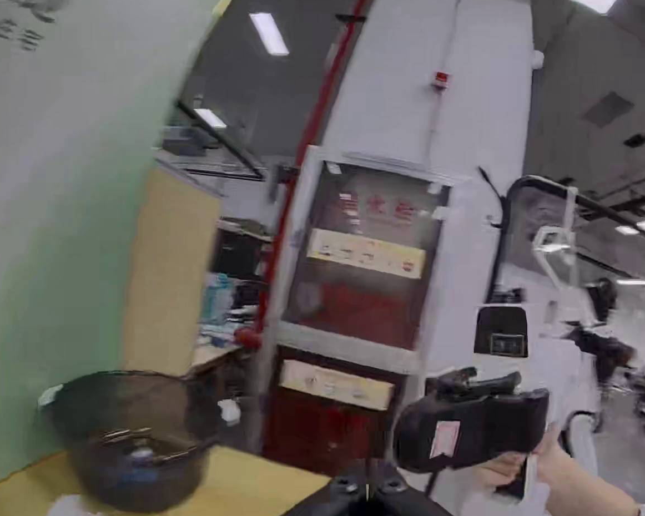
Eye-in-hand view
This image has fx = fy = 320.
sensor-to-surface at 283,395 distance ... 1.25 m
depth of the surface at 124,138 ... 0.62 m
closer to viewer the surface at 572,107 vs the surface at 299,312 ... the surface at 299,312
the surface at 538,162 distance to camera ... 4.69 m
